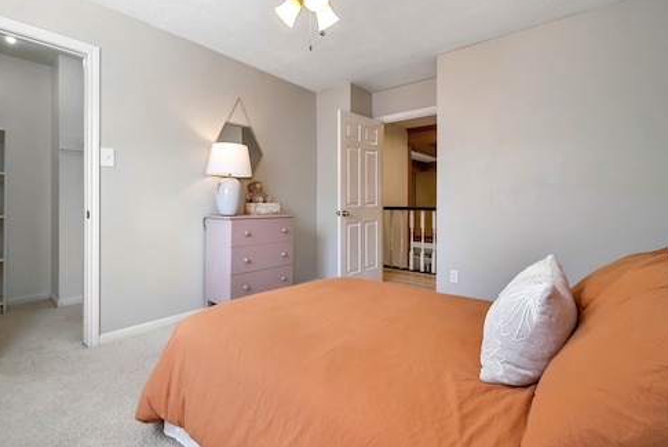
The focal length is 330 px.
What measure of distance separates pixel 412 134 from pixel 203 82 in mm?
4407

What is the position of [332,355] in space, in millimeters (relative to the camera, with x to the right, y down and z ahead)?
(-13, 394, 1004)

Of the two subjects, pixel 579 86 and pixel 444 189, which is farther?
pixel 444 189

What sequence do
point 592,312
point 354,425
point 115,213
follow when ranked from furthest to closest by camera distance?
point 115,213, point 592,312, point 354,425

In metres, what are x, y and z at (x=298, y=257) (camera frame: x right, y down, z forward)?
(-0.45, 0.39, 3.83)

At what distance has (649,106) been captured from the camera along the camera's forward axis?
2.36m

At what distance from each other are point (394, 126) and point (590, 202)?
148 inches

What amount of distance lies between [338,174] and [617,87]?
223 centimetres

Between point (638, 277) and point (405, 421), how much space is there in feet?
2.48

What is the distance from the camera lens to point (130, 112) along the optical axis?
2.27 m

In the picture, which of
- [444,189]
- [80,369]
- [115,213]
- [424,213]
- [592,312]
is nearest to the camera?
[592,312]

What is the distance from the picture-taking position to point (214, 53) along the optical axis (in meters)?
2.81

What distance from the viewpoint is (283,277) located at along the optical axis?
304 cm

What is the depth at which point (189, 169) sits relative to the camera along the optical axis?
2680 mm

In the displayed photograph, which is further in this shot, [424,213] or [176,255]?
[424,213]

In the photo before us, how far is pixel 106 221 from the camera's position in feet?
7.19

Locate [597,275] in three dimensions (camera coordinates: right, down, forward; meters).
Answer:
(0.95, 0.19, 1.32)

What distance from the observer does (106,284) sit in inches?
86.7

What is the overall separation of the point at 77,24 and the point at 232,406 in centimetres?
258

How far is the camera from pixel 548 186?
271cm

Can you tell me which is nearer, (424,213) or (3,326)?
(3,326)

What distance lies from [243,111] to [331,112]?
1211 mm

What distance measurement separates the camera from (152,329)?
2459 millimetres
